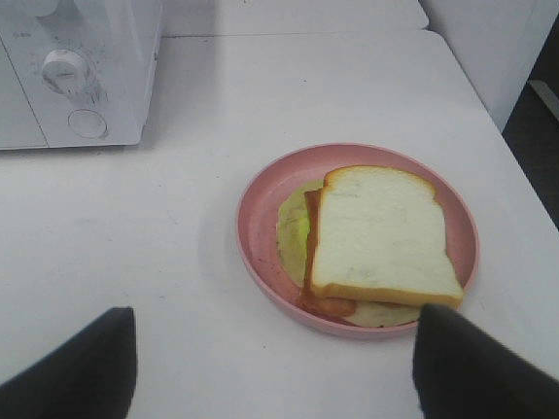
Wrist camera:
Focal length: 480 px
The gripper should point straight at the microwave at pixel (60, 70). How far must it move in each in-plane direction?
Left: 7.0 inches; up: 1.5 inches.
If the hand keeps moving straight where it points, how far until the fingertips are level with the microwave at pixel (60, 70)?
13.3 inches.
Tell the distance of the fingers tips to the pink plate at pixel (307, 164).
14.8 inches.
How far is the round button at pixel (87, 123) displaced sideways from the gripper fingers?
Left: 7.0 inches.
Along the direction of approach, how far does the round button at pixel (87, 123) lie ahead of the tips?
15.2 inches.
